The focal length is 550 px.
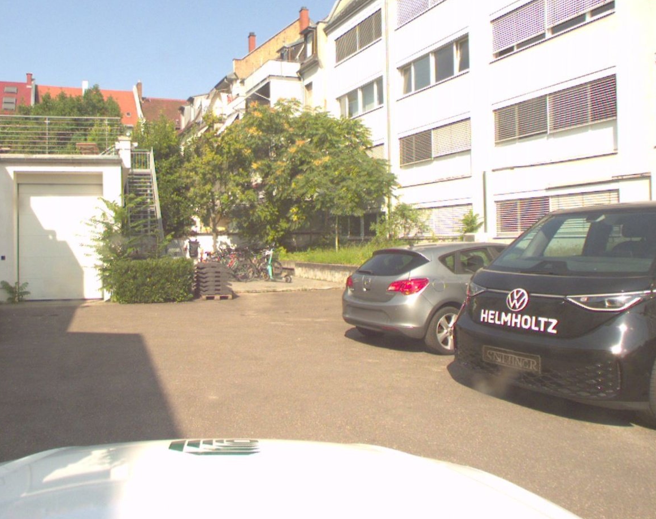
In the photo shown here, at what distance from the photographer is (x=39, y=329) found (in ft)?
28.3

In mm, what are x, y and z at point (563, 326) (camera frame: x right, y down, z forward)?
(1894, 542, 5232)

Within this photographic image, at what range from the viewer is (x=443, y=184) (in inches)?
884

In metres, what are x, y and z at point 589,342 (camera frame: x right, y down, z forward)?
(2.00, 0.64, 5.02)

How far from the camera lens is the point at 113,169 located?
14.6 m

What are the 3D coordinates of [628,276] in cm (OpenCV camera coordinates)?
(235, 12, 517)

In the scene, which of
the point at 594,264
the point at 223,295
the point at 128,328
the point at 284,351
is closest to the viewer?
the point at 594,264

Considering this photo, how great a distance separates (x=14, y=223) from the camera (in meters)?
13.6

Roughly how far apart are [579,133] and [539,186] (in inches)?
72.9

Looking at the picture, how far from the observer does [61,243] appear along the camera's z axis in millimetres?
14721

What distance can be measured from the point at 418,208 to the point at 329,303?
437 inches

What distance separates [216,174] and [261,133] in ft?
8.36

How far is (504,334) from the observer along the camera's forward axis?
555 cm

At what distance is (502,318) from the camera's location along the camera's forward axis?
568cm

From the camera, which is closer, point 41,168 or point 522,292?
point 522,292

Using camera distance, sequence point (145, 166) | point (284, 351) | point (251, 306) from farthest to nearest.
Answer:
point (145, 166), point (251, 306), point (284, 351)

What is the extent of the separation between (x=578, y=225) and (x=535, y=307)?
112 cm

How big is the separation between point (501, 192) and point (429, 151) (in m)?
4.16

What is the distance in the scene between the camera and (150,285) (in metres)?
13.1

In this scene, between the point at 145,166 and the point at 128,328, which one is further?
the point at 145,166

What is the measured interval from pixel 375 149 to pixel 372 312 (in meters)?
19.3

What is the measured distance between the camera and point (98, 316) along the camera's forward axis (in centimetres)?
1045

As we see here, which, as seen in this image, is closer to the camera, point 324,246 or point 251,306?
point 251,306
